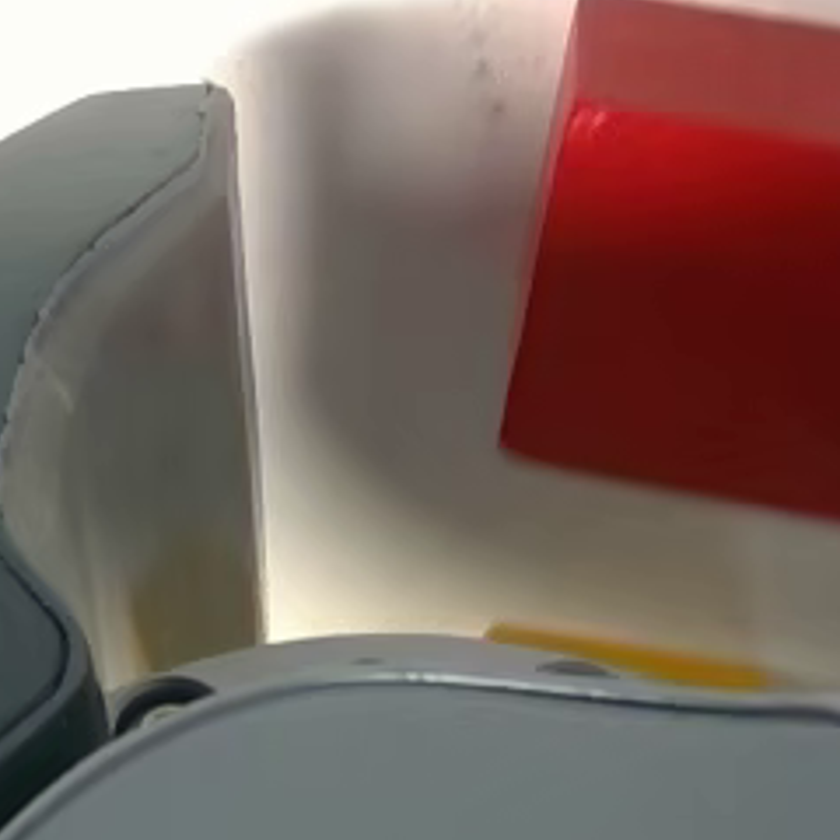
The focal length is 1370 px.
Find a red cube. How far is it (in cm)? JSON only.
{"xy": [782, 197], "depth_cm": 12.3}
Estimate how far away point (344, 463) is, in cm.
19.5
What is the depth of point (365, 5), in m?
0.166
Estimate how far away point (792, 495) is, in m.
0.134
